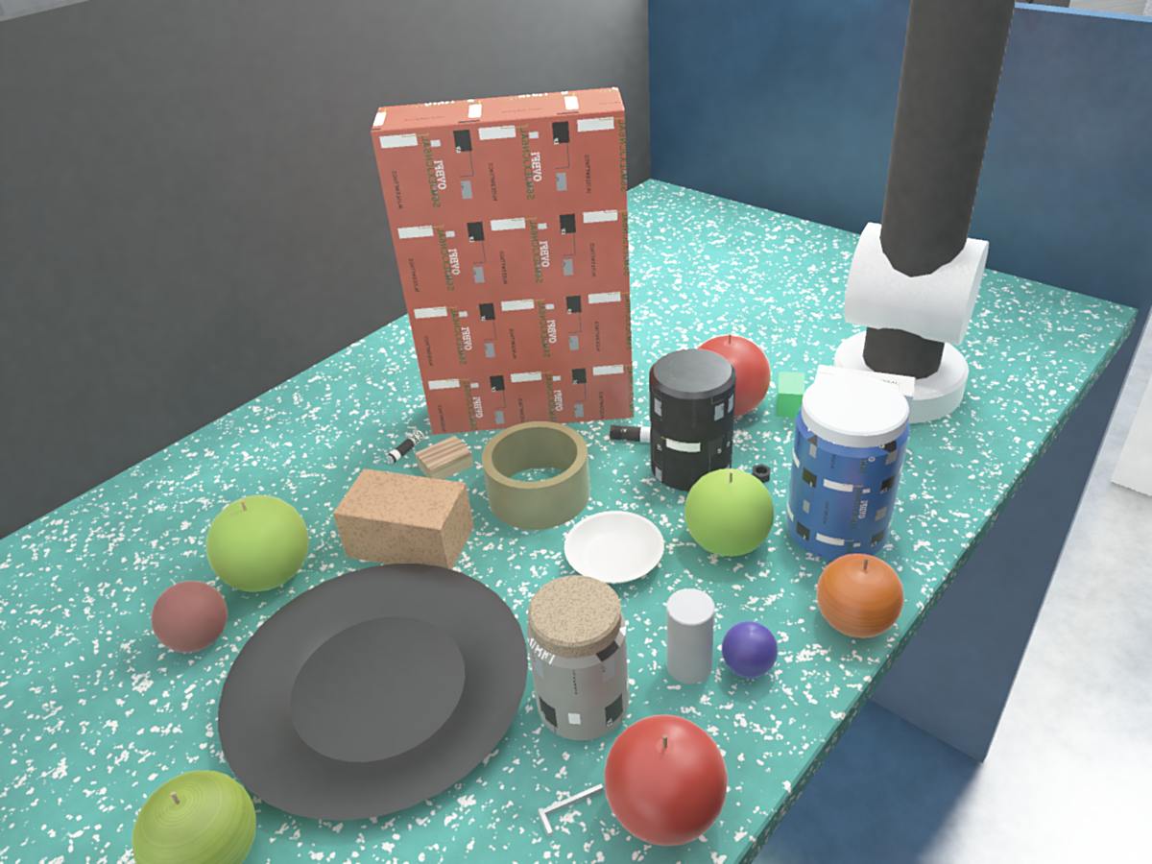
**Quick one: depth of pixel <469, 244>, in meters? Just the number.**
0.788

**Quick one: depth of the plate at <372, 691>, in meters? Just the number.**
0.666

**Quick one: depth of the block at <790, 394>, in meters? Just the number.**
0.880

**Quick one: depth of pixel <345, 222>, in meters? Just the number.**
0.987

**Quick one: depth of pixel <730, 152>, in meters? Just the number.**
1.262

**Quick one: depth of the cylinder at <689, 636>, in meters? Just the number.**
0.625

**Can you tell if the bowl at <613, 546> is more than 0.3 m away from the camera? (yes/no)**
Yes.

